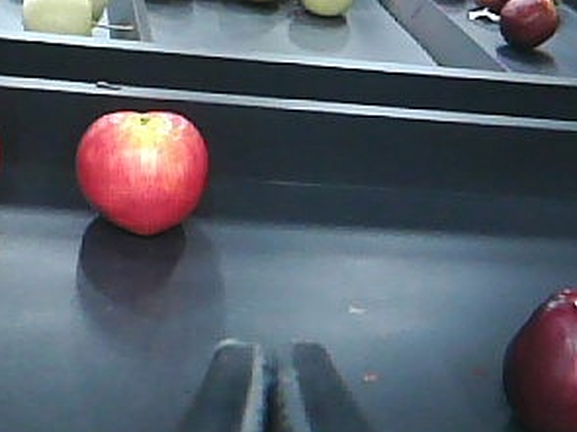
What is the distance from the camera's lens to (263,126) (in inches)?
32.65

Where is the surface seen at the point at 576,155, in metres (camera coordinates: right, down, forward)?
(0.259, -0.055, 0.876)

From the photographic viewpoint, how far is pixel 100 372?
1.897 ft

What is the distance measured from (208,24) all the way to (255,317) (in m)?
0.684

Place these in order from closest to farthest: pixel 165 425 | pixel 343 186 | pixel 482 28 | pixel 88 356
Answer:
pixel 165 425
pixel 88 356
pixel 343 186
pixel 482 28

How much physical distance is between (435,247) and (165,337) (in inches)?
10.24

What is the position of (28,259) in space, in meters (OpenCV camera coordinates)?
(-0.183, 0.030, 0.681)

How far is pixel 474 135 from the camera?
33.69 inches

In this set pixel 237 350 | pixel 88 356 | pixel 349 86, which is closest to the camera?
pixel 237 350

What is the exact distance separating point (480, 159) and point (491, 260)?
0.129 m

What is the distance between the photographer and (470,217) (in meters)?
0.840

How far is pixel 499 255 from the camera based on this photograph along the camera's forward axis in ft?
2.580

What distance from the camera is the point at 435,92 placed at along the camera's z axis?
960 millimetres

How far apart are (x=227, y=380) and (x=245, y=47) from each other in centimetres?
109.6

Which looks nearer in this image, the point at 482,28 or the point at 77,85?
the point at 77,85

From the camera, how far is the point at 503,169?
0.875m

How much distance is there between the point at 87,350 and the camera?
59.4 centimetres

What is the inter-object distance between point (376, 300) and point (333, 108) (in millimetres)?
210

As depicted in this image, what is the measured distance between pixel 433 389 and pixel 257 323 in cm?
12.3

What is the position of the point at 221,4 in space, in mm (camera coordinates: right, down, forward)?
(-94, -299, 1354)

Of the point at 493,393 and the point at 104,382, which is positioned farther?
the point at 493,393

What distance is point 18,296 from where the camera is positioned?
637mm
